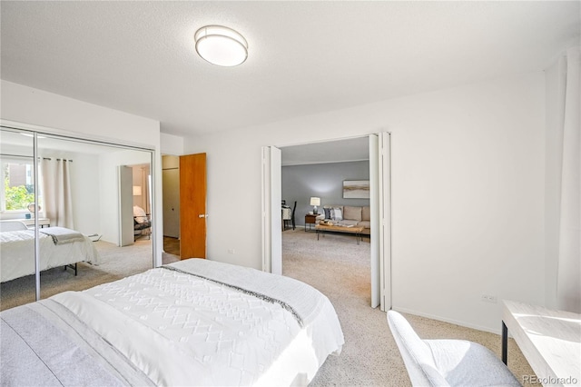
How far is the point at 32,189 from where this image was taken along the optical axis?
2447 millimetres

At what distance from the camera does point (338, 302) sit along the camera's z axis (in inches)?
114

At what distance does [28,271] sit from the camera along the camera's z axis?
2441 millimetres

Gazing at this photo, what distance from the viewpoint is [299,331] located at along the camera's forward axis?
1.41 meters

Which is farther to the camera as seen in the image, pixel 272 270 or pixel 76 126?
pixel 272 270

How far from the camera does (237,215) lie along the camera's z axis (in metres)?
4.05

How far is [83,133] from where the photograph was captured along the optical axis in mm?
2791

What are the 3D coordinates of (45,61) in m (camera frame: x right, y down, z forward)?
(-2.01, -1.08, 1.92)

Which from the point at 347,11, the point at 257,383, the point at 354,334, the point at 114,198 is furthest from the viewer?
the point at 114,198

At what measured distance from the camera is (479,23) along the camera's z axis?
4.97 feet

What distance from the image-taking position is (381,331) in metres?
2.29

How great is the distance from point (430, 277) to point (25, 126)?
453 centimetres

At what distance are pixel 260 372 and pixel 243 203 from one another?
3.02 meters

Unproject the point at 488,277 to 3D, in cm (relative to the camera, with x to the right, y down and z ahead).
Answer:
(196, 83, 231)

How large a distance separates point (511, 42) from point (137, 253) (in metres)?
4.63

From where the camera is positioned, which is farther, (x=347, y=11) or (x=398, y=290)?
(x=398, y=290)

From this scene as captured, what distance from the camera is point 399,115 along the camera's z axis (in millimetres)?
2713

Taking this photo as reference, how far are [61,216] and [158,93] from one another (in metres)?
1.80

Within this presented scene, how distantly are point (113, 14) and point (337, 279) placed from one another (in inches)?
149

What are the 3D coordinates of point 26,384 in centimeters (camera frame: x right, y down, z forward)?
(-103, 75, 92)

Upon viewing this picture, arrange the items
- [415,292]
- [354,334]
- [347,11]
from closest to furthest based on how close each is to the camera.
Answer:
[347,11] → [354,334] → [415,292]

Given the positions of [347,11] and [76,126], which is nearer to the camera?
[347,11]

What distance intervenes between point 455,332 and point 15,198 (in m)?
4.57
